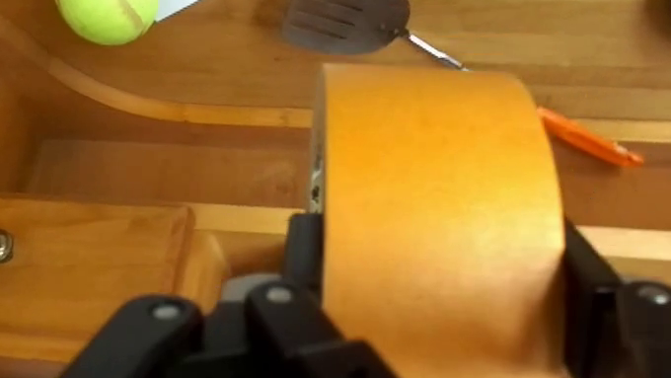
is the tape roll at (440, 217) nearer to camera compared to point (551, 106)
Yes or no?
Yes
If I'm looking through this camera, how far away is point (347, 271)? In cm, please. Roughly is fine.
It's 14 centimetres away.
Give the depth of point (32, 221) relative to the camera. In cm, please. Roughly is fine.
The depth is 42 centimetres.
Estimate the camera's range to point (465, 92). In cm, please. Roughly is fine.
The depth is 17 centimetres.
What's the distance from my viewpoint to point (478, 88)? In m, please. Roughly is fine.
0.17 metres or so.
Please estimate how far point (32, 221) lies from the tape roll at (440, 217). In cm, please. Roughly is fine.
About 34 centimetres, straight-line.
